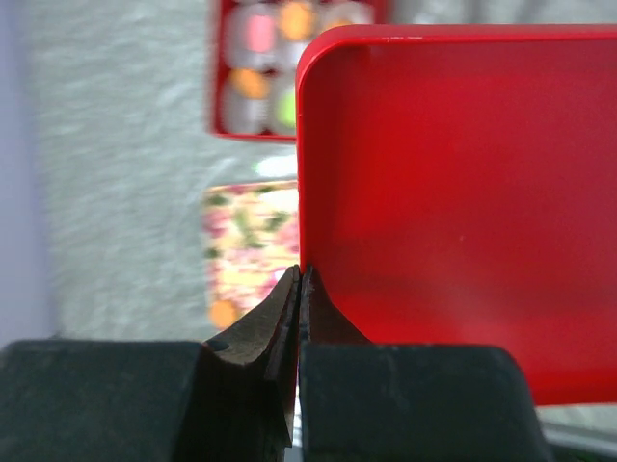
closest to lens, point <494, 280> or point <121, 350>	point <121, 350>
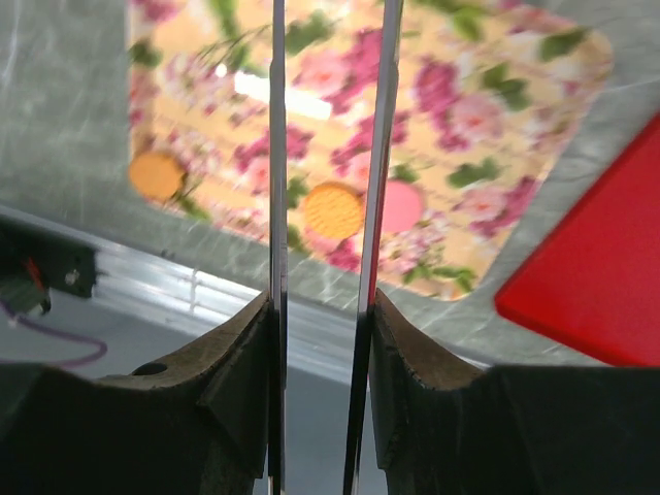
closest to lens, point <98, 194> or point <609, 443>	point <609, 443>
